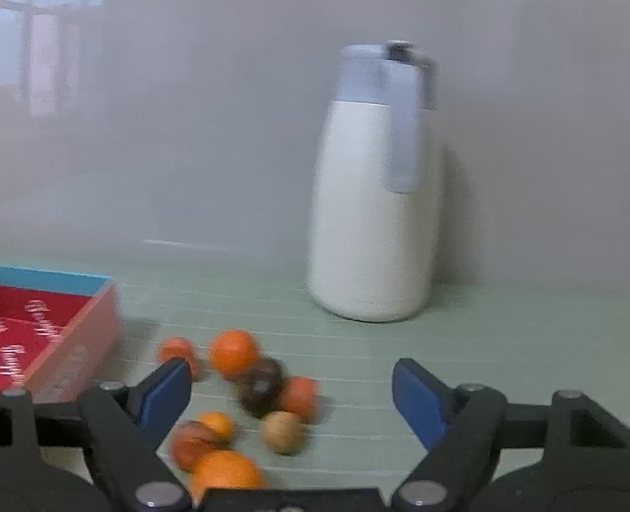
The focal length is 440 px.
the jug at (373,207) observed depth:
40.0 centimetres
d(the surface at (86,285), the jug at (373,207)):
26.6 centimetres
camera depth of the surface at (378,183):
39.2 centimetres
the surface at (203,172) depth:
53.1 centimetres
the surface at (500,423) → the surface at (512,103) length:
50.7 centimetres
